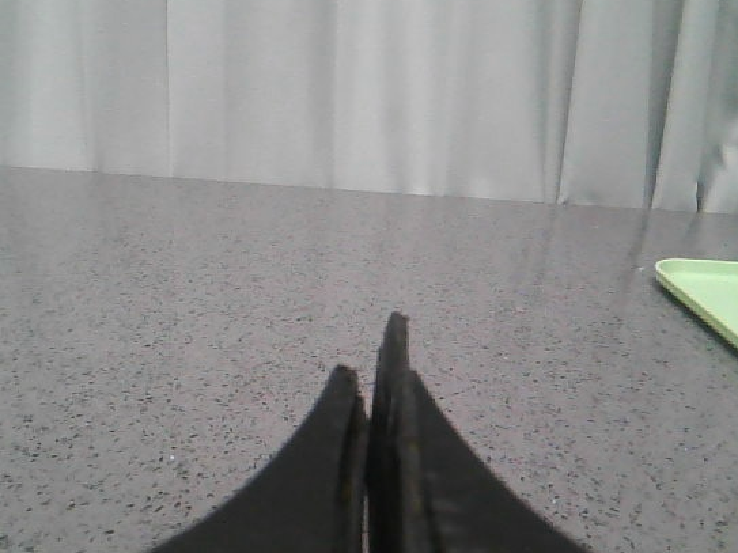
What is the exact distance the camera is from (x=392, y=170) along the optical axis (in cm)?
75.6

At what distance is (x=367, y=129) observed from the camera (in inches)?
29.15

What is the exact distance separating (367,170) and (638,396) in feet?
1.54

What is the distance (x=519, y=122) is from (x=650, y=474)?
1.722 feet

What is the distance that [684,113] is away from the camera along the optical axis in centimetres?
73.4

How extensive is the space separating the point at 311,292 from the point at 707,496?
0.27m

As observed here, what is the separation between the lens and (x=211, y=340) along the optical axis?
1.243 ft

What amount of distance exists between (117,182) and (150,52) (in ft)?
0.47

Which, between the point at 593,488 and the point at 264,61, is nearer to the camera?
the point at 593,488

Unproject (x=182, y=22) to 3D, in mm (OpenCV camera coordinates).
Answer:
(-194, -266, 700)

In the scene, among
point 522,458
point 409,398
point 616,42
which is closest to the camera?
point 409,398

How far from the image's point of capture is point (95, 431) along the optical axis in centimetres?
29.0

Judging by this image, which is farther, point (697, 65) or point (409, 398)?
point (697, 65)

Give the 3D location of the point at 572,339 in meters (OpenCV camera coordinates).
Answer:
(0.125, 0.038, 0.407)

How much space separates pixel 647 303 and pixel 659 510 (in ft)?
0.78

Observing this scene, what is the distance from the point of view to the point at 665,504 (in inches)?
10.45

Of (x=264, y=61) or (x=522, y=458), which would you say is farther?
(x=264, y=61)

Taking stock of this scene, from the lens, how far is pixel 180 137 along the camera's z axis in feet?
2.44

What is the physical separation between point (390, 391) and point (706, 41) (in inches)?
29.28

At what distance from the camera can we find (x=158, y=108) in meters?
0.73

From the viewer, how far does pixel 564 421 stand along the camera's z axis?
1.045 feet

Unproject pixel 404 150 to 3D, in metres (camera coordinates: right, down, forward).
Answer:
(0.040, -0.143, 0.748)

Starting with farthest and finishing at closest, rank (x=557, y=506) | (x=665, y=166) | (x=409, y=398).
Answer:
(x=665, y=166) > (x=557, y=506) > (x=409, y=398)
